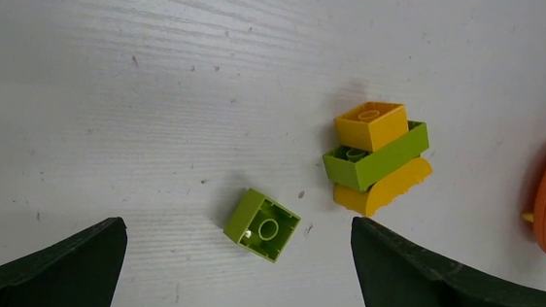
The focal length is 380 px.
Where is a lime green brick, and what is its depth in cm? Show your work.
Location: (352, 168)
Endpoints: (329, 177), (428, 142)
Span in pixels = sqrt((428 - 329)**2 + (177 - 142)**2) = 105 px
Actual span ~ 6.9 cm
Distance from the camera = focal length * actual span / span in pixels = 380 * 6.9 / 105 = 25.0 cm
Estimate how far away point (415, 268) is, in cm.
9.3
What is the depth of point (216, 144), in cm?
21.5
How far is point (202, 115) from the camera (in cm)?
20.7
